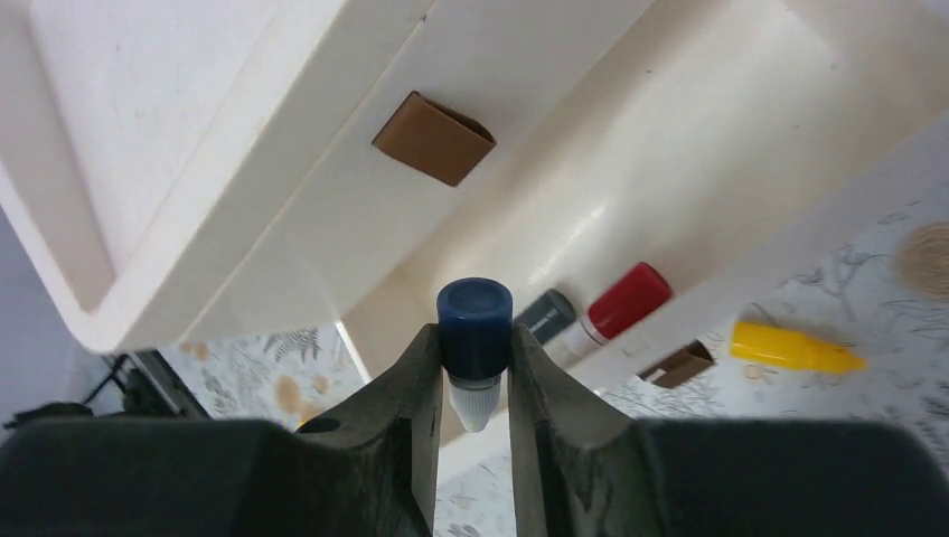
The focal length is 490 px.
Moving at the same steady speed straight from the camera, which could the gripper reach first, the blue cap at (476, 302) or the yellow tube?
The blue cap

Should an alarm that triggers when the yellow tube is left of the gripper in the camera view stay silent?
Yes

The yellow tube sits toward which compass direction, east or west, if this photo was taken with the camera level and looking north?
East

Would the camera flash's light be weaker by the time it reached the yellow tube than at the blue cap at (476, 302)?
Yes

